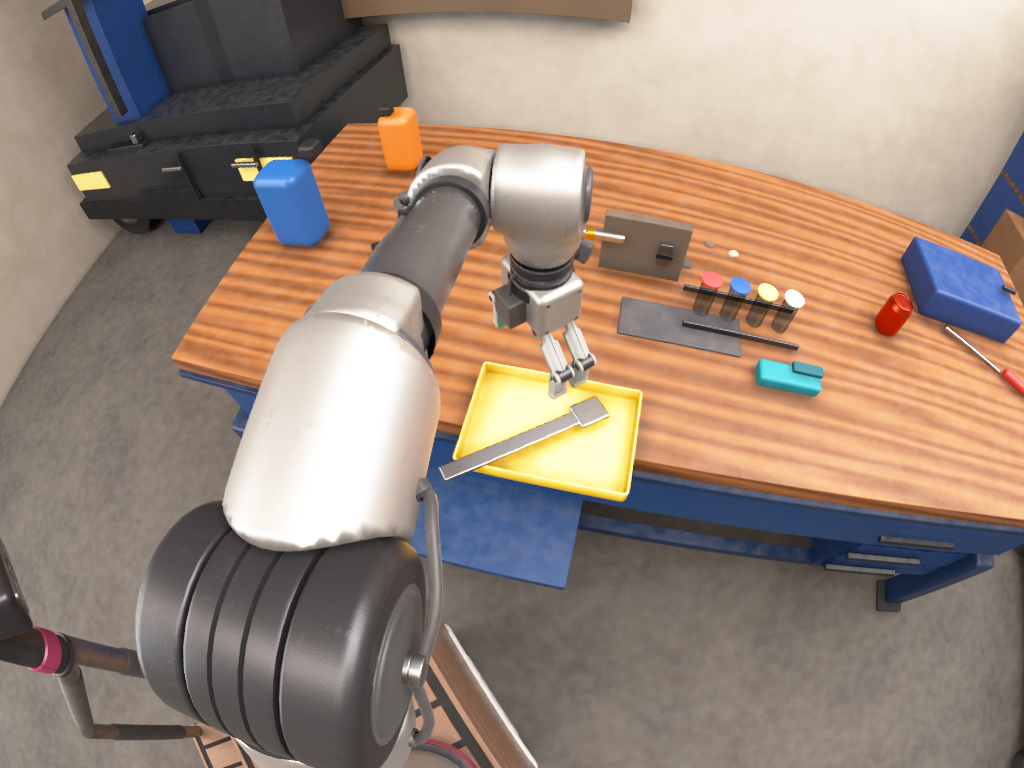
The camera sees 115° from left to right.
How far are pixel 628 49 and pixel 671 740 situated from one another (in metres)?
2.834

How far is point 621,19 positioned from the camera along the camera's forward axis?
1798 millimetres

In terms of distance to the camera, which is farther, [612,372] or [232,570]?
[612,372]

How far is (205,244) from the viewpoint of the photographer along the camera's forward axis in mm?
2509

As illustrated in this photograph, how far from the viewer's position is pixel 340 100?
192.6 centimetres

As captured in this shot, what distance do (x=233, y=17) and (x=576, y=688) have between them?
293.7cm

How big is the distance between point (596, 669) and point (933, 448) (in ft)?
3.694

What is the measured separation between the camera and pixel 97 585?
57.96 inches

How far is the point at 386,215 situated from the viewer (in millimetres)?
1213

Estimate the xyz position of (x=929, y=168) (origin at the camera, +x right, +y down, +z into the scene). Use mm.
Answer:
(2306, -1190, 1958)

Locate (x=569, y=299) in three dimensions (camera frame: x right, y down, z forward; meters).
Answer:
(0.057, -0.084, 0.501)

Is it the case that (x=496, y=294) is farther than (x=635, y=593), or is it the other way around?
(x=635, y=593)

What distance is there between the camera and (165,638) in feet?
0.458

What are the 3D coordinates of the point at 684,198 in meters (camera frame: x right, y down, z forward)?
(0.455, -0.490, 1.229)

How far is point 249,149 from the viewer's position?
1.789 m

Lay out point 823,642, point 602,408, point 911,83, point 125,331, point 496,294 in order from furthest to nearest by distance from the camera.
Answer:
point 125,331, point 911,83, point 823,642, point 602,408, point 496,294

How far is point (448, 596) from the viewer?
1.517 m

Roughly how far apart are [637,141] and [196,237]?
2.610 meters

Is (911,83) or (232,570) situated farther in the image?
(911,83)

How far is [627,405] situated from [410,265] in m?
0.681

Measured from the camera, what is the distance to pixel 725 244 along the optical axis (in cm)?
113.2

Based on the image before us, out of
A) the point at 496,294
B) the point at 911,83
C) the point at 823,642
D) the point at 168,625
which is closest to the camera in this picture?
the point at 168,625

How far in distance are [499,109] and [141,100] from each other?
6.380 ft
